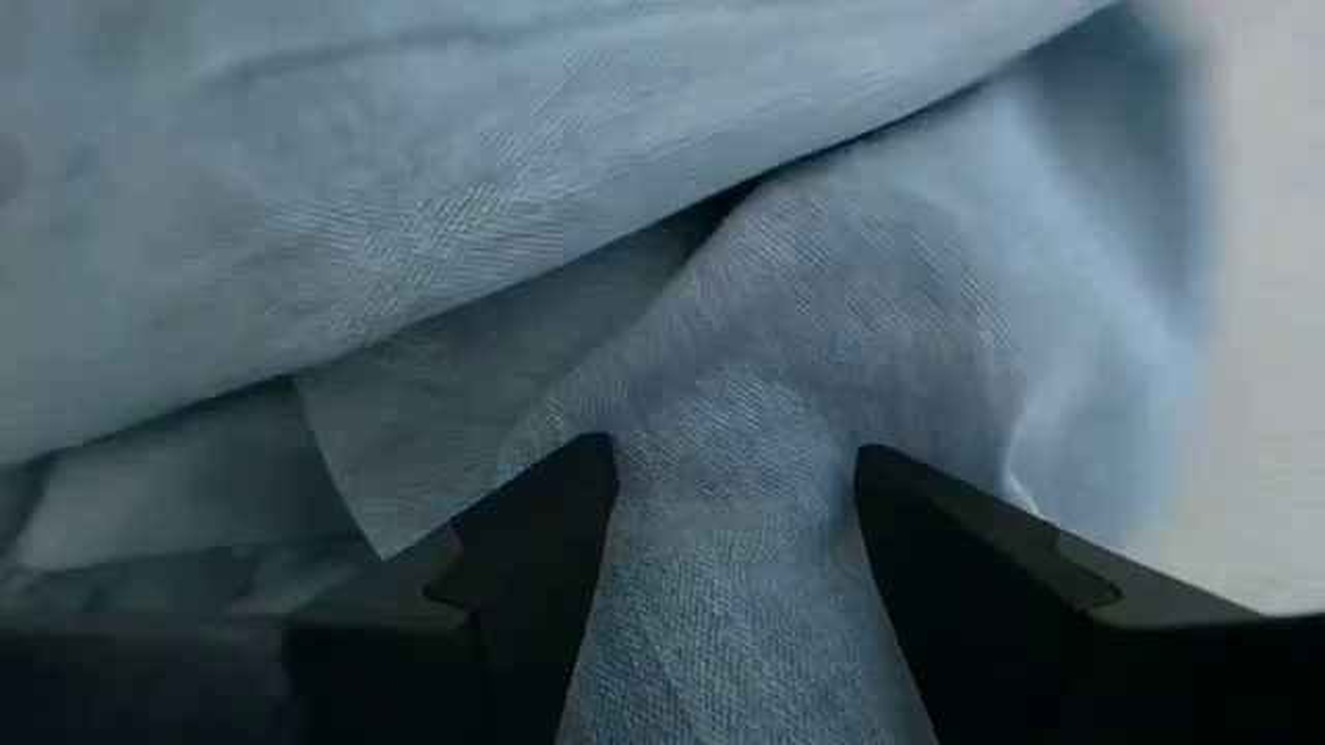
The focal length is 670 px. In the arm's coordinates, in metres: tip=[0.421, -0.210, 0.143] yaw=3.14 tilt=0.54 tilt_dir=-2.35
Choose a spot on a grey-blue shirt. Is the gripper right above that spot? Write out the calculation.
Grey-blue shirt: pixel (787, 414)
Going straight down, the gripper lands at: (724, 489)
Error right in the image ~ 0.006 m
Error up in the image ~ 0.012 m
Image right, in the arm's axes = (cos(yaw), sin(yaw)) = (cos(3.14), sin(3.14)) = (-1.000, 0.002)
Image up, in the arm's axes = (-sin(yaw), cos(yaw)) = (-0.002, -1.000)
Move = error right * image right + error up * image up = 0.006 * (-1.000, 0.002) + 0.012 * (-0.002, -1.000) = (-0.006, -0.012) m
Goal = tip + move = (0.421, -0.210) + (-0.006, -0.012) = (0.415, -0.222) m
Distance to move = sqrt((-0.006)**2 + (-0.012)**2) = 0.013 m
Lined up (within 0.02 m)? 0.013 < 0.02, so yes
